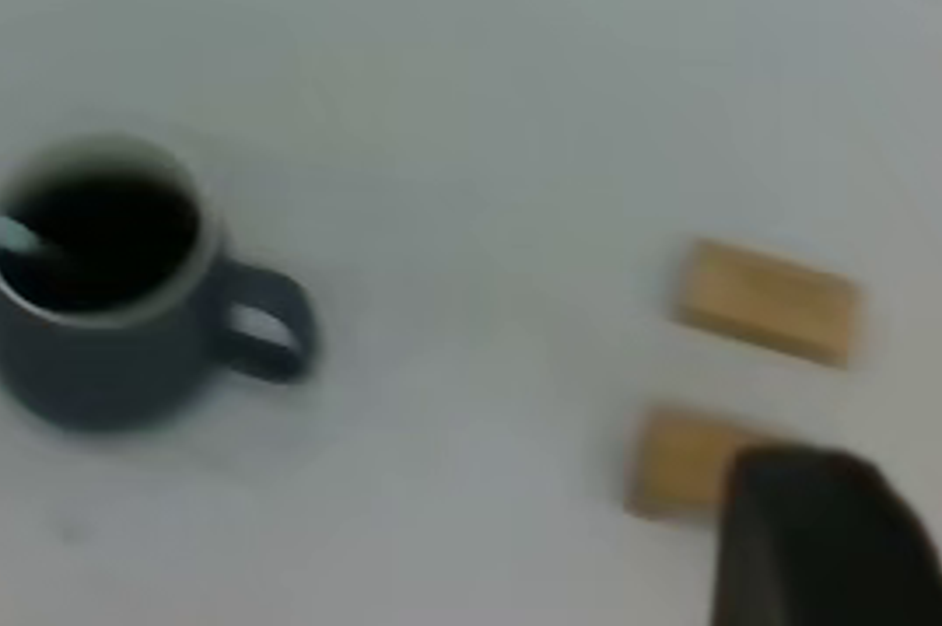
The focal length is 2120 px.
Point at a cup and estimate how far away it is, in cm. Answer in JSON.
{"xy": [110, 326], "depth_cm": 68.8}
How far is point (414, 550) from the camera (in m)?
0.725
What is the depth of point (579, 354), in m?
0.763
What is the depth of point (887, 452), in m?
0.738
